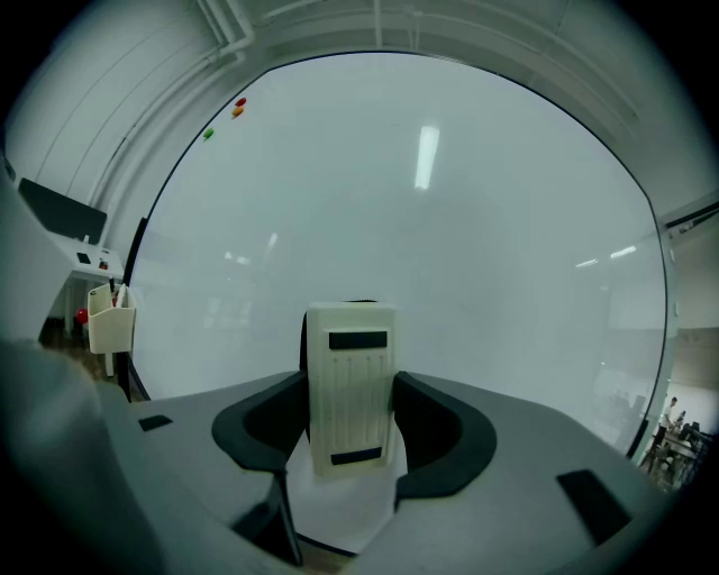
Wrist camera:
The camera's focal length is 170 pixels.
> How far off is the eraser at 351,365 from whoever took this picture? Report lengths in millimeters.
88
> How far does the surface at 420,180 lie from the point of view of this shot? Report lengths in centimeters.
14.7
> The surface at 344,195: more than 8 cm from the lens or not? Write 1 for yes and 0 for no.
1
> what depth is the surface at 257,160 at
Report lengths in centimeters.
16.8
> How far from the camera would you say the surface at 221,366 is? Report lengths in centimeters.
13.6
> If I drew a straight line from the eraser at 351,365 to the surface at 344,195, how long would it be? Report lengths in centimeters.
14.1
